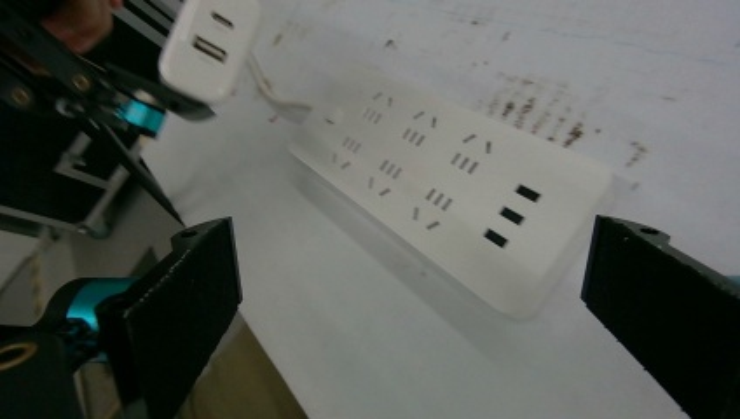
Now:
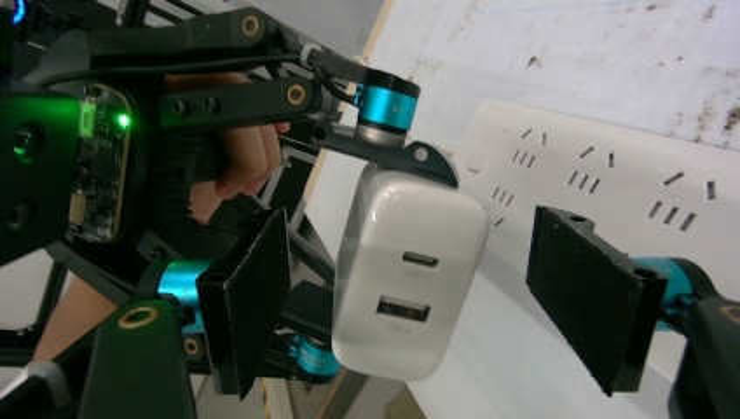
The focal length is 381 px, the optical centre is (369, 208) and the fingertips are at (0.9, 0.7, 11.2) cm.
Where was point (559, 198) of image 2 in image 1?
[394, 148]
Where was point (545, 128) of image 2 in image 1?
[391, 94]
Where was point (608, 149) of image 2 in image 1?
[433, 114]
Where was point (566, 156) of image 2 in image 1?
[404, 116]
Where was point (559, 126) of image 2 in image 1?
[402, 95]
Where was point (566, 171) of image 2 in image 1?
[402, 128]
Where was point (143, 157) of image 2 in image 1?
out of view
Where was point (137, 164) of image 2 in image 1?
out of view
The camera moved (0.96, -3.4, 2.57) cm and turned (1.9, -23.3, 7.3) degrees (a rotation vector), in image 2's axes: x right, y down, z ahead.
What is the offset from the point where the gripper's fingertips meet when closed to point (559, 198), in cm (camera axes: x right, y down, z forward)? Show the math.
Same point in image 1: (394, 148)
Lens distortion: small
Without the rotation = (394, 148) rotated by (-1.9, 23.3, -7.3) degrees = (554, 141)
Parallax in y = 141 - 198 = -57 px
Pixels from centre = 141 - 208 = -67 px
Depth = (focal length · move down - pixels from centre · move ahead) / parallax = (381 · (-3.4) - (-67) · 2.57) / (-57) = (-1295.4 - (-172.19)) / (-57) = -1123.21 / (-57) = 19.7 cm
Right of the camera = (x - centre x) · depth / focal length = (559 - 369) · 19.7 / 381 = 9.8 cm
Down from the camera = (y - centre y) · depth / focal length = (198 - 208) · 19.7 / 381 = -0.5 cm
Offset = (right, down, depth) - fingertips = (9.8, -0.5, 19.7) - (0.9, 0.7, 11.2) = (8.9, -1.2, 8.5) cm
Would the fingertips close on that exact spot? no
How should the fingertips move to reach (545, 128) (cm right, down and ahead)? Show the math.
Same point in image 1: (391, 94)
Lens distortion: small
Without the rotation = (391, 94) rotated by (-1.9, 23.3, -7.3) degrees = (542, 84)
Parallax in y = 84 - 128 = -44 px
Pixels from centre = 84 - 208 = -124 px
Depth = (focal length · move down - pixels from centre · move ahead) / parallax = (381 · (-3.4) - (-124) · 2.57) / (-44) = (-1295.4 - (-318.68)) / (-44) = -976.72 / (-44) = 22.2 cm
Right of the camera ≈ 10.4 cm
Down from the camera ≈ -4.8 cm
Offset = (right, down, depth) - fingertips = (10.4, -4.8, 22.2) - (0.9, 0.7, 11.2) = (9.5, -5.5, 11.0) cm
Would the fingertips close on that exact spot? no
